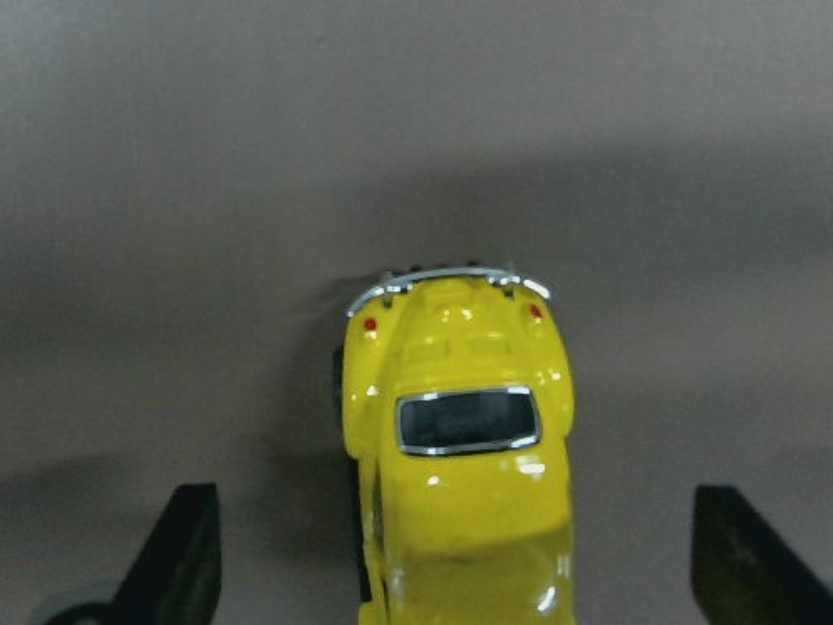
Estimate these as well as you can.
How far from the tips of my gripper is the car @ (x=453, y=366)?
Approx. 3.3 centimeters
